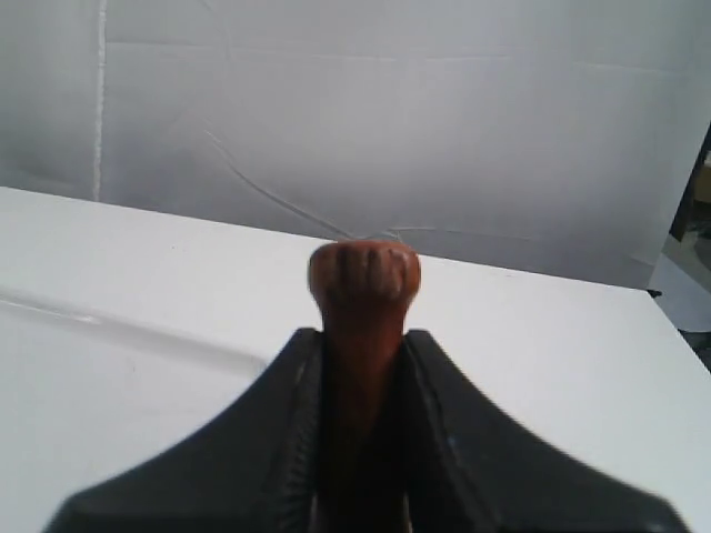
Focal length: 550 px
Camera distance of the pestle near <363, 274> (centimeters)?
Roughly 10.4 cm
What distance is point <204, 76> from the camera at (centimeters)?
Roughly 59.6 cm
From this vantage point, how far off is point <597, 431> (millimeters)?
Roughly 368 mm
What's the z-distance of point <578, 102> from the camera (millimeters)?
Roughly 579 mm
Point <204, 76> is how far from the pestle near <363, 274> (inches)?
Roughly 21.7 in
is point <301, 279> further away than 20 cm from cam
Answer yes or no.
Yes
